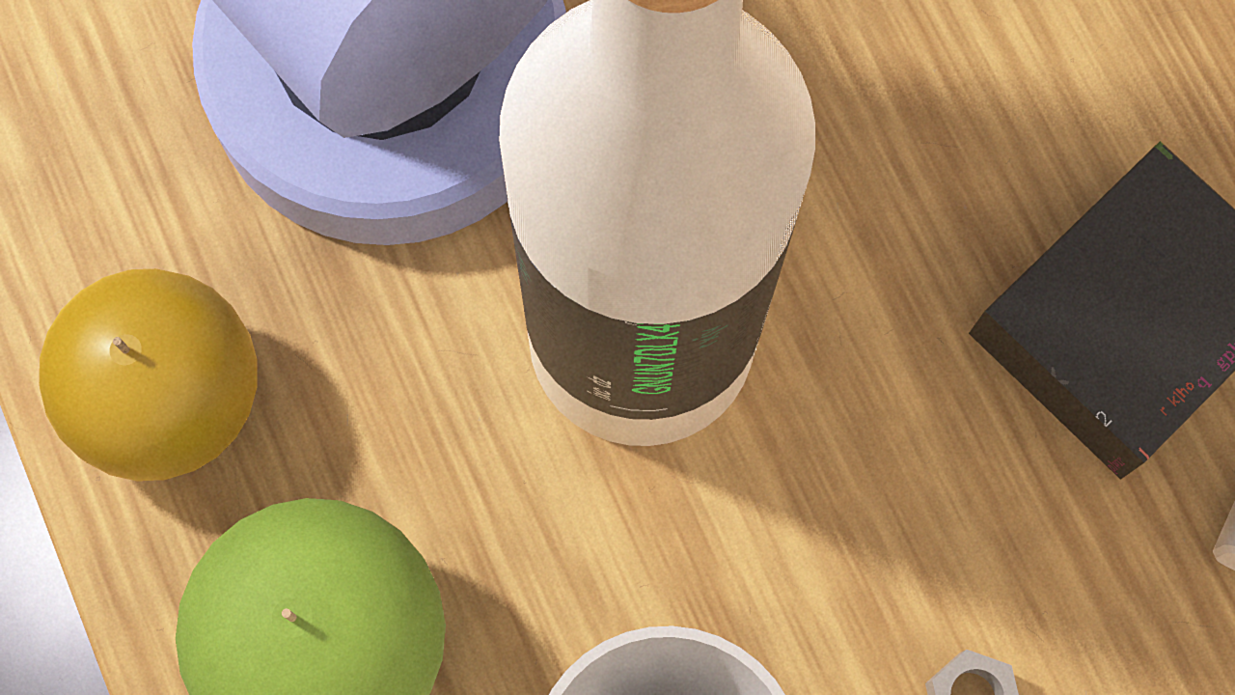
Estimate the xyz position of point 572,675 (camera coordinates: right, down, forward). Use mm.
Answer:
(-12, 90, 514)

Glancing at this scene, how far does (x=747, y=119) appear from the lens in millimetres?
409

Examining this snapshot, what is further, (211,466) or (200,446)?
(211,466)

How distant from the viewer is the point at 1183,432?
620 mm

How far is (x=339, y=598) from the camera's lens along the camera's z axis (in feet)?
1.744

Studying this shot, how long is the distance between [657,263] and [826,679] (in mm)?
216

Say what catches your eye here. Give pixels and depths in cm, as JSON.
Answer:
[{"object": "box", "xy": [1126, 313], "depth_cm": 60.0}]

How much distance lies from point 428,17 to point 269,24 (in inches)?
1.67

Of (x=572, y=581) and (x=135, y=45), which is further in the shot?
(x=135, y=45)

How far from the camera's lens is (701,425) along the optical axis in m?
0.612

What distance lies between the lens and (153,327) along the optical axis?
56.4 cm

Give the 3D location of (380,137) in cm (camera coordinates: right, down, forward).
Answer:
(-7.7, -6.8, 60.5)

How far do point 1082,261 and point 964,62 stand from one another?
9.2cm

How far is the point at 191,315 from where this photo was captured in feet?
1.870

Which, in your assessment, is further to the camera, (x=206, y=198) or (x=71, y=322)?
(x=206, y=198)

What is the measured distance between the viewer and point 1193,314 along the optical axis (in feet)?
1.969

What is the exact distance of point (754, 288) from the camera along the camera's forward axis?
47.6cm

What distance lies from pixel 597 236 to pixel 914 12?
0.887 ft
